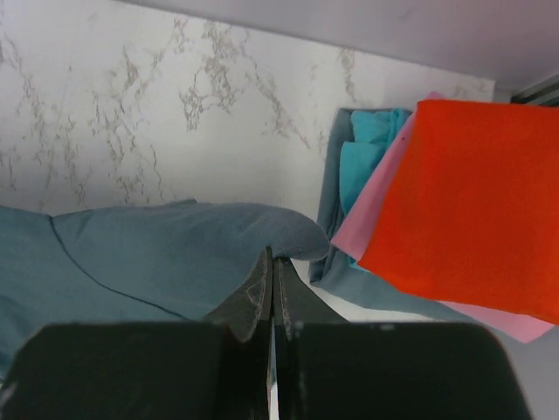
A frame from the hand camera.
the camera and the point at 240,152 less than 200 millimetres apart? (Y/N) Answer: N.
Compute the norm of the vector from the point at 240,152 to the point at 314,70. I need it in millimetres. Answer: 137
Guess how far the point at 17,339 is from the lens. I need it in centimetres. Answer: 33.9
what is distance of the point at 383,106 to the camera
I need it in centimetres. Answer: 42.4
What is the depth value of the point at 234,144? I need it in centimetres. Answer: 40.8
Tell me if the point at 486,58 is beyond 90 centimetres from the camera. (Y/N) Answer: N.
